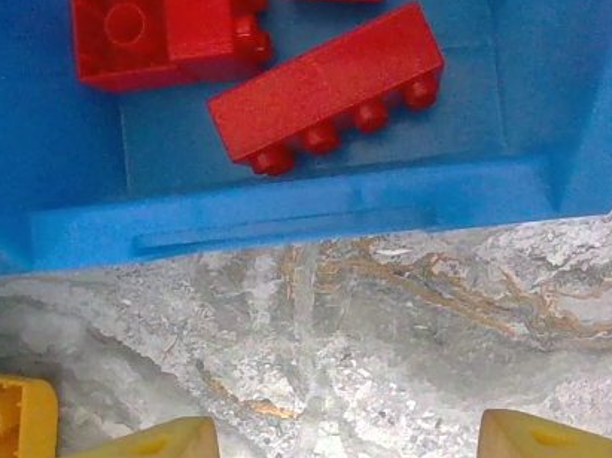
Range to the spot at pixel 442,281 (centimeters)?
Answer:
around 18.7 centimeters
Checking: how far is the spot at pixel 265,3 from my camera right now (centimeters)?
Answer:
around 18.5 centimeters
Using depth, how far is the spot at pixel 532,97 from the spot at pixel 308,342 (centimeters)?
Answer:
around 10.6 centimeters
